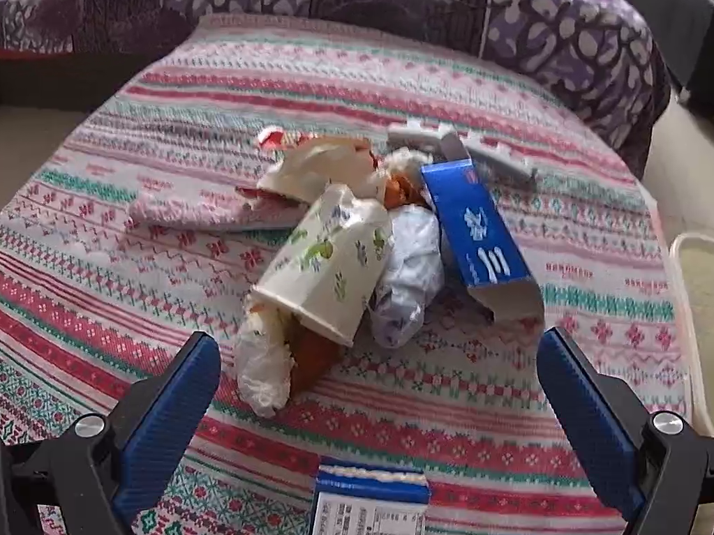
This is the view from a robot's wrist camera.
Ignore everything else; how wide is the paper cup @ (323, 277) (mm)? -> 57 mm
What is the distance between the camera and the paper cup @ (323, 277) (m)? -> 0.222 m
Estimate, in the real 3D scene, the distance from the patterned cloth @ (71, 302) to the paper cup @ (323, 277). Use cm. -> 20.4 cm
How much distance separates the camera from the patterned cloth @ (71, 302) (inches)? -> 10.0 in
